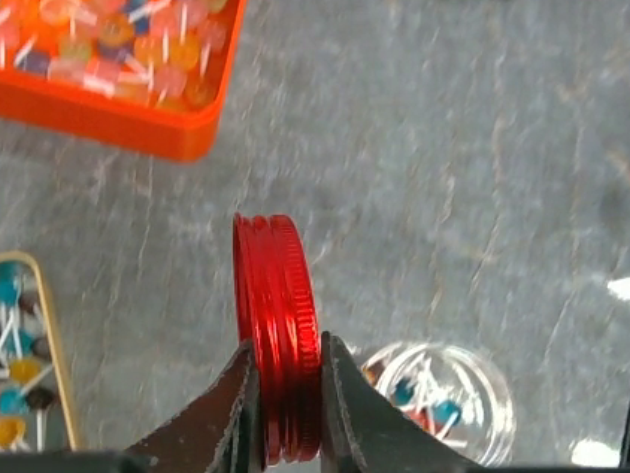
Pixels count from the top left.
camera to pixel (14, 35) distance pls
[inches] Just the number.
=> 14.5
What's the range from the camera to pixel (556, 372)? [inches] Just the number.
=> 16.3
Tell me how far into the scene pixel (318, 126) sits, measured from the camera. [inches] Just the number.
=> 16.5
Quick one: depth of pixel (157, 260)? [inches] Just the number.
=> 14.3
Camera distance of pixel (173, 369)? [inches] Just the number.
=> 13.6
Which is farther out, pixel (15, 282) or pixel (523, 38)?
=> pixel (523, 38)
